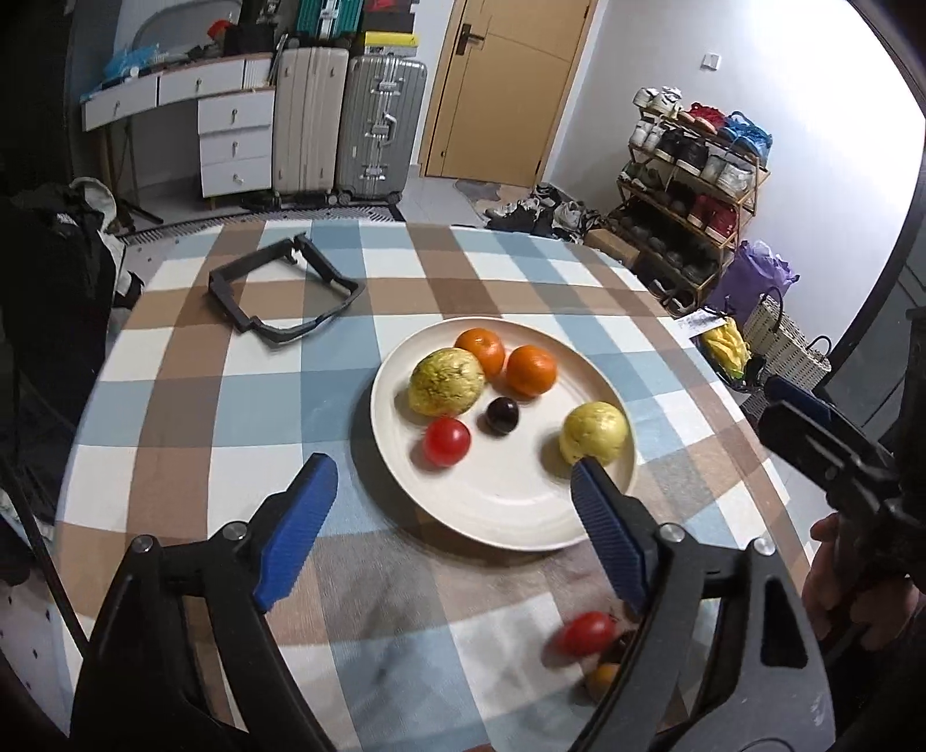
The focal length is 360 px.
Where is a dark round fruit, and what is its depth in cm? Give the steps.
Position in the image: (503, 413)
Opposite edges: (495, 431), (510, 399)
Size in pixels = √((510 − 495)² + (431 − 399)²) = 35 px
True size ≈ 2.9 cm
Depth = focal length × true size / size in pixels = 360 × 2.9 / 35 = 29.8 cm
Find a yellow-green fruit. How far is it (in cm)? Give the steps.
Position in the image: (448, 382)
Opposite edges: (410, 382), (484, 382)
Size in pixels = 484 − 410 = 74 px
True size ≈ 5.7 cm
Depth = focal length × true size / size in pixels = 360 × 5.7 / 74 = 27.7 cm
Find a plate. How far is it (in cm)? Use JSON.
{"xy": [506, 494], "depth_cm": 25.4}
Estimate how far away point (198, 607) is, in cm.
14.0
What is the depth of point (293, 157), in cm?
143.0
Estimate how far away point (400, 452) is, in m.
0.257
